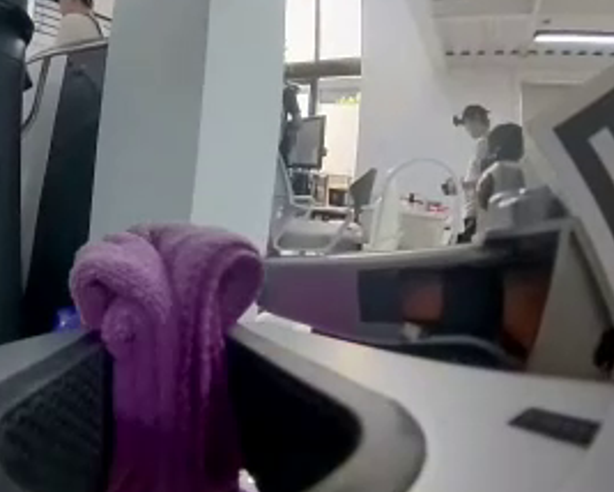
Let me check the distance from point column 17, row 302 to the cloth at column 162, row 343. 67.0 cm
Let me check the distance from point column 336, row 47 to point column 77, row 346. 598.9 cm
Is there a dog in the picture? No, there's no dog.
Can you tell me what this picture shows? A purple towel hangs between dark gripper-like jaws in front of a pale surface, with people, chairs and a monitor in a bright room behind.
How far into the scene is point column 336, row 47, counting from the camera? 516.5 cm
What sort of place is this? A bright indoor room, like an office or lab.
